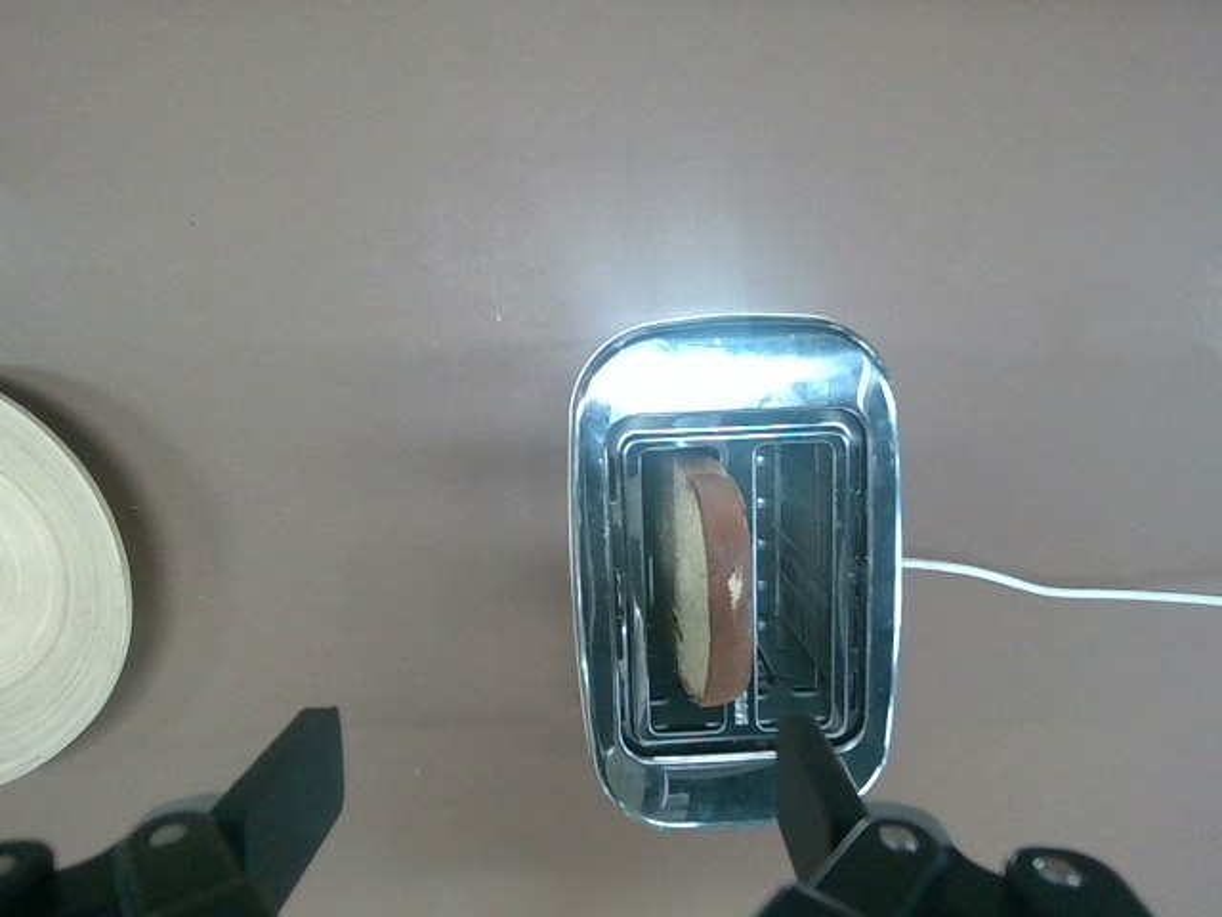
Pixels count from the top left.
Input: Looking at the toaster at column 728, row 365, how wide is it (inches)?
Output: About 6.1 in
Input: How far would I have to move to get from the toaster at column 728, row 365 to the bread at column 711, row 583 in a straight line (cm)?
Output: About 9.8 cm
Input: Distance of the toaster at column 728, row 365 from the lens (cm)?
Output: About 32.8 cm
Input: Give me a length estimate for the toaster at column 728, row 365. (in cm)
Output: About 24.5 cm
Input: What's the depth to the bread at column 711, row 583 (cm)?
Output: About 29.3 cm
